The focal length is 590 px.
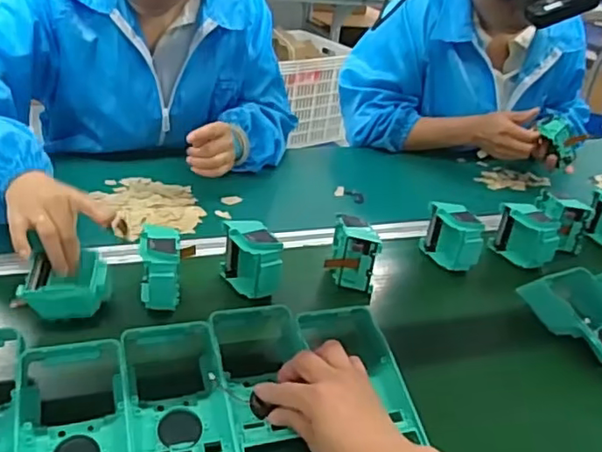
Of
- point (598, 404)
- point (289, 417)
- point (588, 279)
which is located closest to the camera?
point (289, 417)

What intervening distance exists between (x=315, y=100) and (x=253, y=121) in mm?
1766

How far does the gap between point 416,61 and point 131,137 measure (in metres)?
0.534

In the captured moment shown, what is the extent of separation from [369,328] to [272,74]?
0.610m

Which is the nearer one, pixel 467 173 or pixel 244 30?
pixel 244 30

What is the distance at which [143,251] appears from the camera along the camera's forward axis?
0.606 meters

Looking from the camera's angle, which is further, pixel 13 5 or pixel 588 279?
pixel 13 5

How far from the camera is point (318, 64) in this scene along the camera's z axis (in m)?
2.560

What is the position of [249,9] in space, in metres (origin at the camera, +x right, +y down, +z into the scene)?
(-0.085, -0.359, 0.975)

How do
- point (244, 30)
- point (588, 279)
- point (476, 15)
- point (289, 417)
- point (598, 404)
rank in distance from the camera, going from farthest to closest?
point (476, 15) > point (244, 30) > point (588, 279) > point (598, 404) > point (289, 417)

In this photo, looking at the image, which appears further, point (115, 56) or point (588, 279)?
point (115, 56)

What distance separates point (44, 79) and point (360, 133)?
0.567 metres

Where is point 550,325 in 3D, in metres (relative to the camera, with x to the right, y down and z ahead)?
(0.291, 0.116, 0.684)

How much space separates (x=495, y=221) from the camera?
2.830 feet

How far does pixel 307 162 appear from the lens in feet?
3.765

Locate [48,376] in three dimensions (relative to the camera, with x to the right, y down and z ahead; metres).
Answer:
(-0.230, 0.137, 0.536)

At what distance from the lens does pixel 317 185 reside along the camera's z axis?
1133 millimetres

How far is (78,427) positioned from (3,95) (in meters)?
0.478

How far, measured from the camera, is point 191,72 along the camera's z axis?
0.937 metres

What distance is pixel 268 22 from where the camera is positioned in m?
1.011

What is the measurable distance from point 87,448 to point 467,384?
13.71 inches

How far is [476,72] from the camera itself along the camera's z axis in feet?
3.578

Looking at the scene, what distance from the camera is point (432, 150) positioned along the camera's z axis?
1.160m
